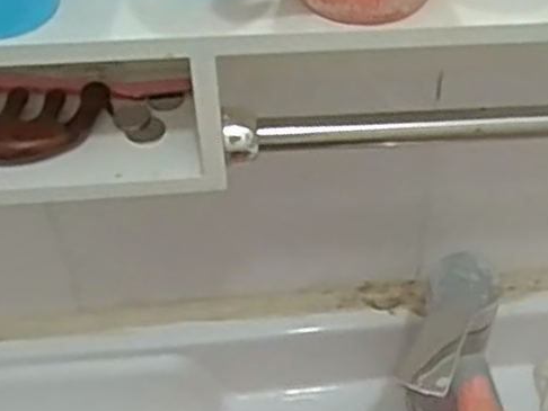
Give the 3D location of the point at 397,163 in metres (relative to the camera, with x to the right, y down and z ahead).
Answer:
(0.085, -0.029, 0.596)

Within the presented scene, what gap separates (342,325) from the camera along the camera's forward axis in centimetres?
67.7

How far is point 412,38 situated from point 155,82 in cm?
16.1

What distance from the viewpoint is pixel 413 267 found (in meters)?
0.656

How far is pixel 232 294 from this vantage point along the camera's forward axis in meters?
0.674

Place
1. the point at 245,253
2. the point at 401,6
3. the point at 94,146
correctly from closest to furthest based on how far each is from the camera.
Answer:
the point at 401,6
the point at 94,146
the point at 245,253

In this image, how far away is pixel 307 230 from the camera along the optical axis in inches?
25.21

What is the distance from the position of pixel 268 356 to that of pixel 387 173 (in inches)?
7.24

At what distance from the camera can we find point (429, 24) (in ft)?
1.270

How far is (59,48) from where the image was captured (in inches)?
15.22

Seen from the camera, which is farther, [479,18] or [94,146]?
[94,146]

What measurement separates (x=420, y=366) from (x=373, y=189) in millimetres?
140

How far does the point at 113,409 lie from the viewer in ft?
2.251

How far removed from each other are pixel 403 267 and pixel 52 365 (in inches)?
10.80

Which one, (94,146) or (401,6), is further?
(94,146)

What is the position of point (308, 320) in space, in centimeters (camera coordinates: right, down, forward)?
(2.7, 8.8, 67.9)

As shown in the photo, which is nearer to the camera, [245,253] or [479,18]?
[479,18]

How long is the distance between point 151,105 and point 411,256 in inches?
10.10

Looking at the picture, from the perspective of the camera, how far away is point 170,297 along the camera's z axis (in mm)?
672

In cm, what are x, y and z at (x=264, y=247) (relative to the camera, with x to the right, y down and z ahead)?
(-0.6, 3.0, 65.3)

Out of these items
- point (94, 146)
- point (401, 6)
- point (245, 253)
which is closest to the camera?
point (401, 6)

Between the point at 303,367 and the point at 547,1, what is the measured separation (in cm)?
38.4

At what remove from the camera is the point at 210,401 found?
69.2 cm
